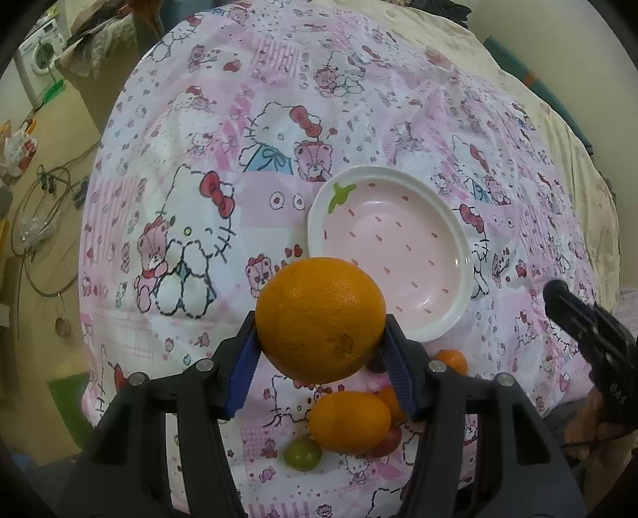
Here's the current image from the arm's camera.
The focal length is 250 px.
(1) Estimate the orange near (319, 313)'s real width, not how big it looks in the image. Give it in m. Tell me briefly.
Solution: It measures about 0.056 m.
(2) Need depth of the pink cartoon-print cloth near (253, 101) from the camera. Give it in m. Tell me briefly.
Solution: Close to 0.275 m.
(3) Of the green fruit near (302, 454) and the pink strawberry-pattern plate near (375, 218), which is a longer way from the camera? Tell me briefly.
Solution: The pink strawberry-pattern plate lies farther out.
